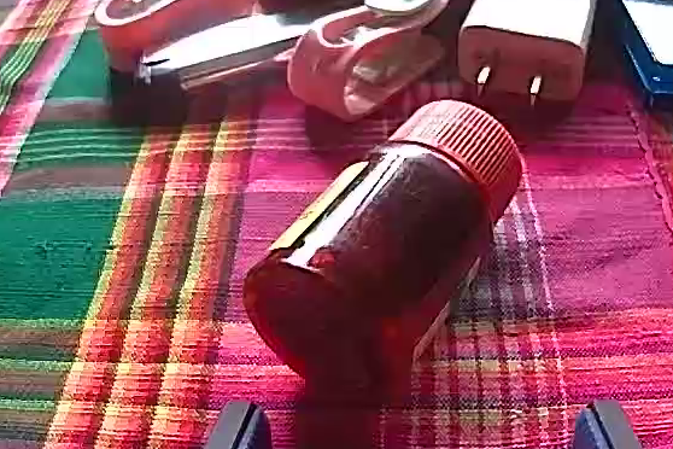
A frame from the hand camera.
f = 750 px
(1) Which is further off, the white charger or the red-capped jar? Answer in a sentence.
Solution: That would be the white charger.
